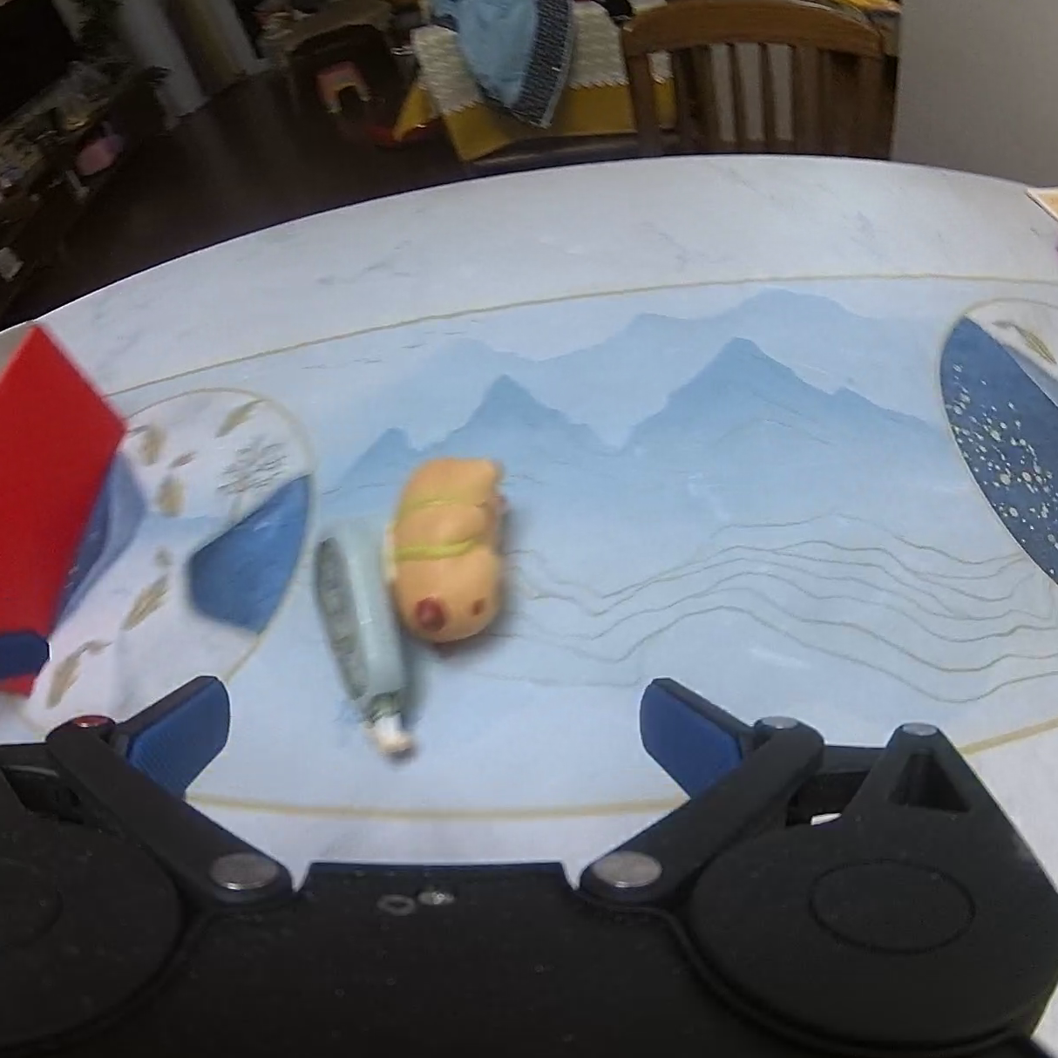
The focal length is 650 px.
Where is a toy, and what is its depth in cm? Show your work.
Pixel: (452, 561)
Endpoints: (444, 458), (444, 644)
Span in the image = 644 - 458 = 186 px
Actual span ≈ 7.6 cm
Distance from the camera = focal length × actual span / span in the image = 650 × 7.6 / 186 = 26.6 cm
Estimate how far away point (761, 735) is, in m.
0.088
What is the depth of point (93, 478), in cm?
39.1
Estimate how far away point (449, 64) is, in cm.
141.9
